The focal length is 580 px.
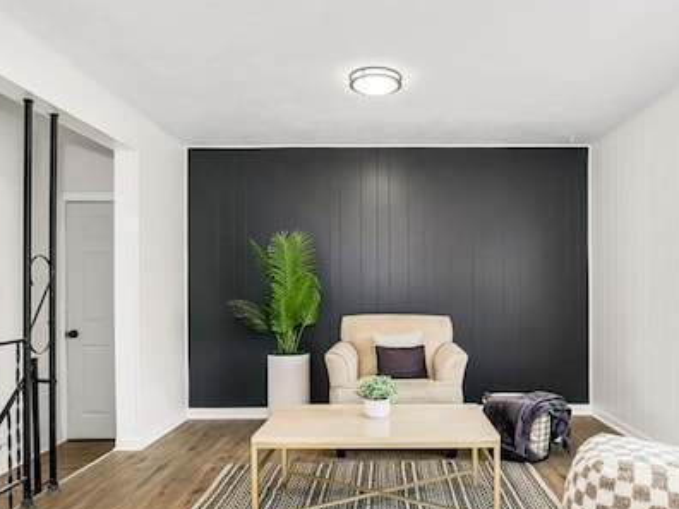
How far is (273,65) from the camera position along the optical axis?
3514mm

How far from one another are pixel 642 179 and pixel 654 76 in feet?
3.02

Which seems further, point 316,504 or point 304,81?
point 304,81

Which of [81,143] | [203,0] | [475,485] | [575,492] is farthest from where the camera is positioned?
[81,143]

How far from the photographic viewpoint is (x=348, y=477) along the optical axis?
3573 millimetres

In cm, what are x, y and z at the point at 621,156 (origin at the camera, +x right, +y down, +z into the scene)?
(228, -79, 456)

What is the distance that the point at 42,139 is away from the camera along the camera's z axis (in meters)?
4.97

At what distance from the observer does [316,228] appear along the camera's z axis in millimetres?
5426

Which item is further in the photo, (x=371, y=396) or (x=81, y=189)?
(x=81, y=189)

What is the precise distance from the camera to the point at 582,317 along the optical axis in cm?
519

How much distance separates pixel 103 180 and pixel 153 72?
1.88 metres

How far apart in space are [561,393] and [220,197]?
3667 mm

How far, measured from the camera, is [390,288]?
5.34 meters

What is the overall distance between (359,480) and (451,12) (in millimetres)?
2677

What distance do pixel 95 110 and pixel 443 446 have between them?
119 inches

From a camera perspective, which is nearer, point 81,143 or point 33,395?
point 33,395

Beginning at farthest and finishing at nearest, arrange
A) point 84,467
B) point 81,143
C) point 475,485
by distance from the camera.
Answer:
point 81,143
point 84,467
point 475,485

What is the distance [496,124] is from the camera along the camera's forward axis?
463 centimetres

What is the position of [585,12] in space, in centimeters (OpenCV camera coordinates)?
(117, -114, 274)

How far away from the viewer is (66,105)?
359cm

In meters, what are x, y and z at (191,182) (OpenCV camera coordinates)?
(-1.36, -0.66, 5.55)

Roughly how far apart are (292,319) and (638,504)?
3.20m

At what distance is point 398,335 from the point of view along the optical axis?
4813mm
